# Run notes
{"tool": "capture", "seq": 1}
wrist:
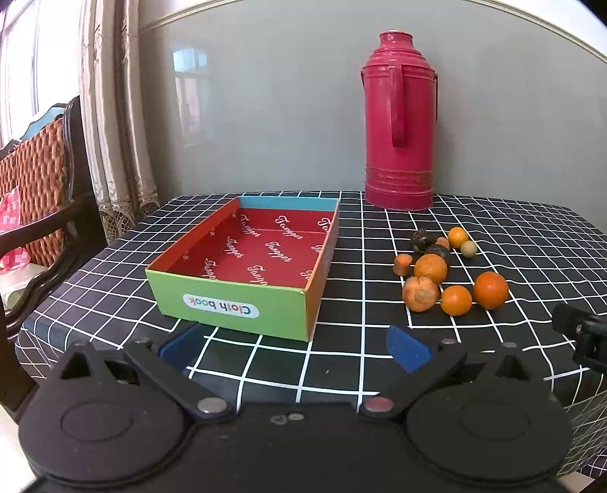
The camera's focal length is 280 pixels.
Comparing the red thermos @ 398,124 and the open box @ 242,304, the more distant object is the red thermos.
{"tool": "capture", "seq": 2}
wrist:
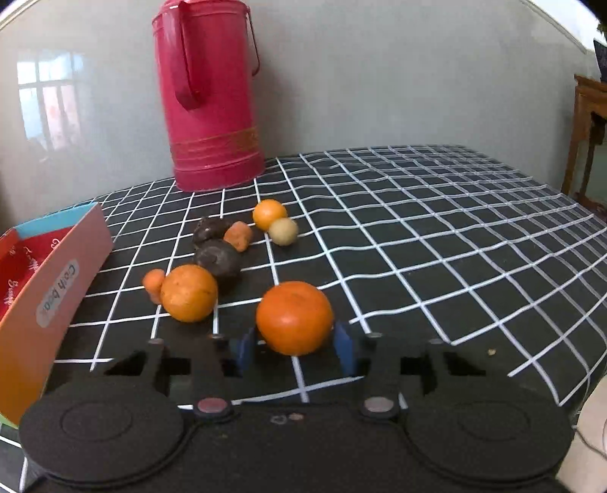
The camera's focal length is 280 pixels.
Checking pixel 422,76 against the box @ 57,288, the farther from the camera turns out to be pixel 422,76.
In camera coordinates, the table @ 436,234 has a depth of 249 mm.
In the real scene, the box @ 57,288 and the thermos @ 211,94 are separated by 291 mm, point to point.
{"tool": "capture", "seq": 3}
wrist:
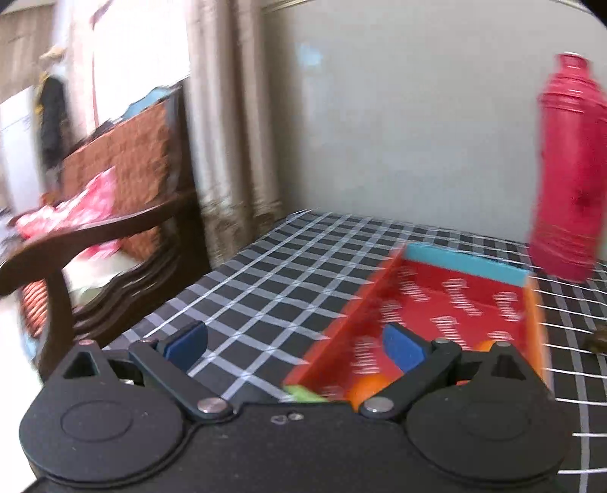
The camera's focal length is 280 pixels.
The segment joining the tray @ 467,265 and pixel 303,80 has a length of 513 mm.
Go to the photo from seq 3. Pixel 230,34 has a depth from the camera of 458 mm.
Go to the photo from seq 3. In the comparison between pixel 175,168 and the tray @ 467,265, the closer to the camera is the tray @ 467,265.
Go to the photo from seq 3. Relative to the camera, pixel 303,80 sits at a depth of 541 mm.
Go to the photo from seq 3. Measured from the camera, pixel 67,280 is 439 mm away.
